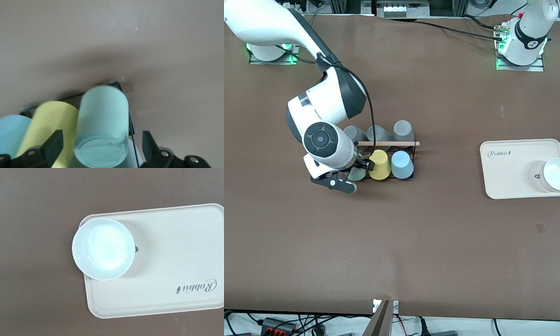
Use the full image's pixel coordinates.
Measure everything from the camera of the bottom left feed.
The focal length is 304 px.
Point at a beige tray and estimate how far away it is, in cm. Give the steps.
Position in the image: (191, 258)
Opposite edges: (153, 209), (162, 314)
Size in pixels = √((162 − 153)² + (314 − 209)²) = 105 px
Physical size ≈ 22.1 cm
Depth = focal length × physical size ÷ size in pixels = 304 × 22.1 ÷ 105 = 64.0 cm
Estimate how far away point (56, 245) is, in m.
0.63
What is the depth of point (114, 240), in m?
0.61
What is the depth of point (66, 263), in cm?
63.5
